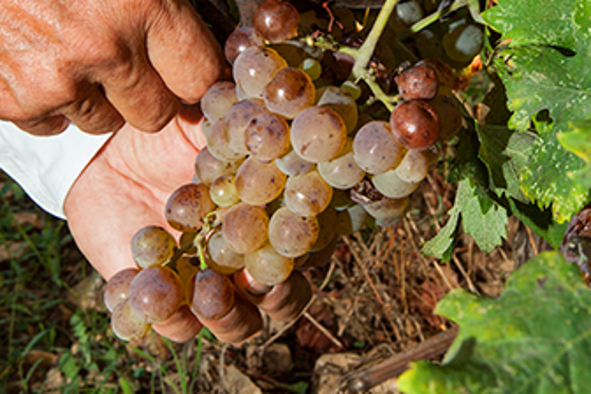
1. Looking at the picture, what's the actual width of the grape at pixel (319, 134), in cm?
1.9 cm
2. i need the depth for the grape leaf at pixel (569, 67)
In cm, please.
32.3 cm
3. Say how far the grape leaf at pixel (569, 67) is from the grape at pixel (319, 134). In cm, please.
8.9 cm
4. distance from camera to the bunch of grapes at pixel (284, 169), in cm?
33.7 cm
